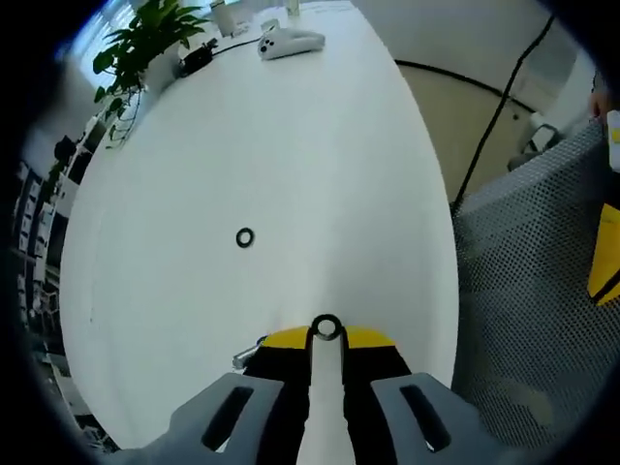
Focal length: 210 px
true distance the spot at pixel [194, 282] to the white oval worktop near [291, 145]: 17.9 centimetres
camera depth of the spot at pixel [170, 196]: 21.3 centimetres
the spot at pixel [172, 229] depth (from camera): 19.7 centimetres
